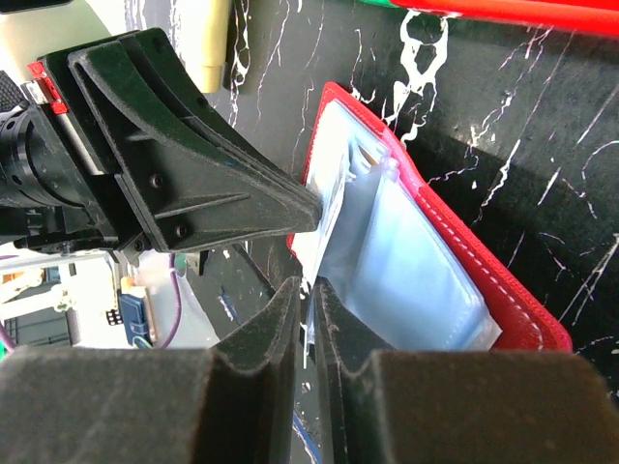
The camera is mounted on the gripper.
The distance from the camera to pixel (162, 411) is 3.2 centimeters.
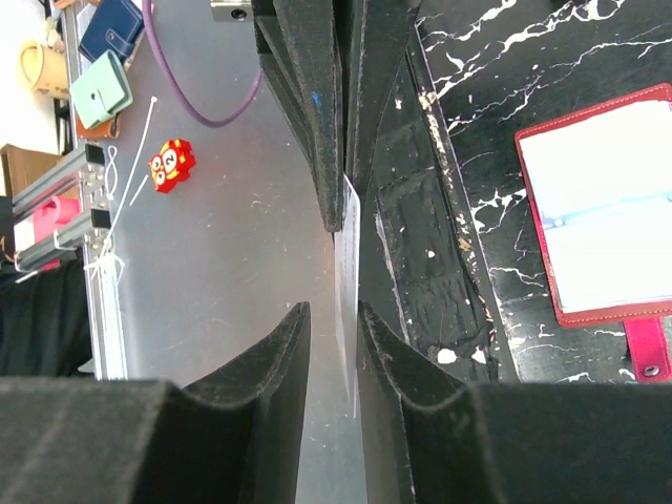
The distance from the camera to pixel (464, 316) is 35.5 centimeters.
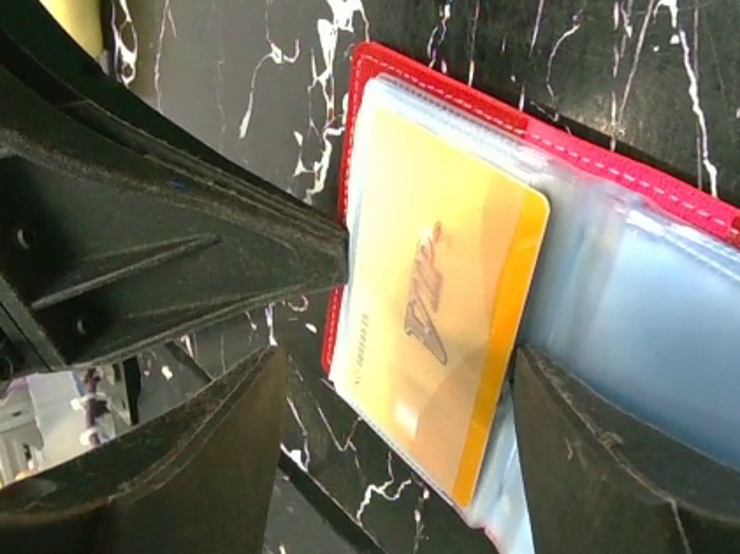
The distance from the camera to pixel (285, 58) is 20.3 centimeters.
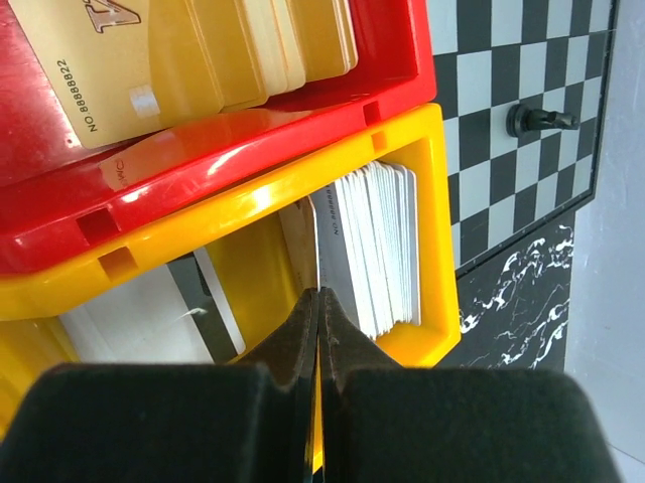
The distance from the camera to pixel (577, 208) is 40.2 centimeters.
